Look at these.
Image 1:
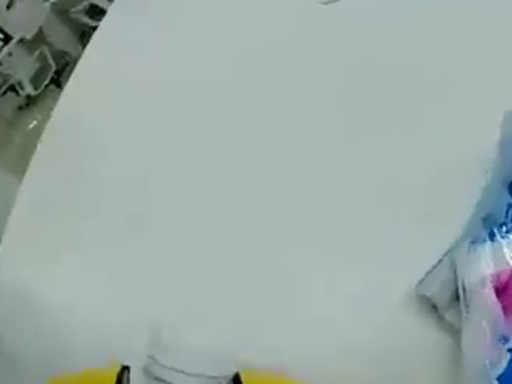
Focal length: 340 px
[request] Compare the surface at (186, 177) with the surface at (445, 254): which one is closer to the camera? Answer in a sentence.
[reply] Comparing the surface at (186, 177) and the surface at (445, 254), the smaller distance from the camera belongs to the surface at (445, 254).
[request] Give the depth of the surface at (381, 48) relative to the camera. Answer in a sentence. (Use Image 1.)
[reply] In camera coordinates, the surface at (381, 48) has a depth of 21.8 centimetres.
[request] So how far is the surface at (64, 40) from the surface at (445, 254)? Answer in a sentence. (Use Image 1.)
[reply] The distance separating the surface at (64, 40) and the surface at (445, 254) is roughly 343.2 centimetres.
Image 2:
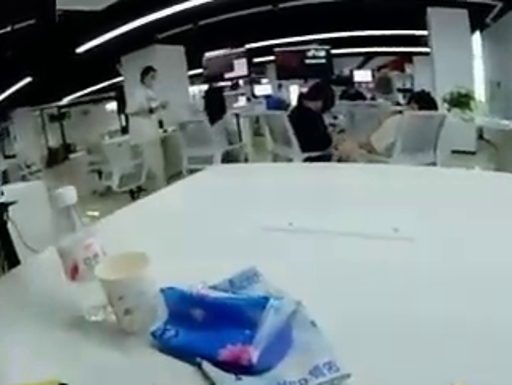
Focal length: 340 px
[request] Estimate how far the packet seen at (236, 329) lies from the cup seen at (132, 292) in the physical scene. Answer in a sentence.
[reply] The actual distance between the cup seen at (132, 292) and the packet seen at (236, 329) is close to 12.3 centimetres.
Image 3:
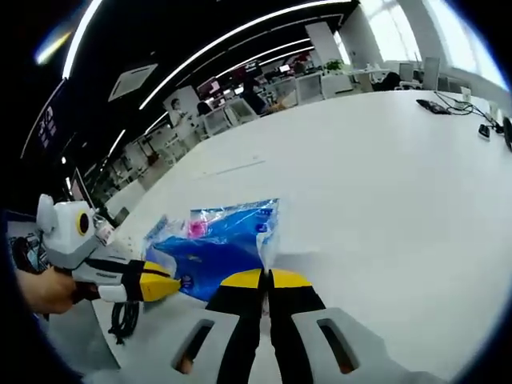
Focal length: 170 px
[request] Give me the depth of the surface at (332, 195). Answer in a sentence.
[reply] The surface at (332, 195) lies at roughly 23.9 centimetres from the camera.
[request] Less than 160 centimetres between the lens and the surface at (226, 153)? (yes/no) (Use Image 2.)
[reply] No.
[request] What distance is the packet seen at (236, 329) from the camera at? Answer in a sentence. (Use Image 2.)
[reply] Judging by eye, the packet seen at (236, 329) is 32.1 centimetres from the camera.
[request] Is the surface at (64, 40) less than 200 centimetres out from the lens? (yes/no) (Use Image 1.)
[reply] No.
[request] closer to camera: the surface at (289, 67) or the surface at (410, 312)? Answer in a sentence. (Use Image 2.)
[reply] Comparing the surface at (289, 67) with the surface at (410, 312), the nearer to the camera is the surface at (410, 312).
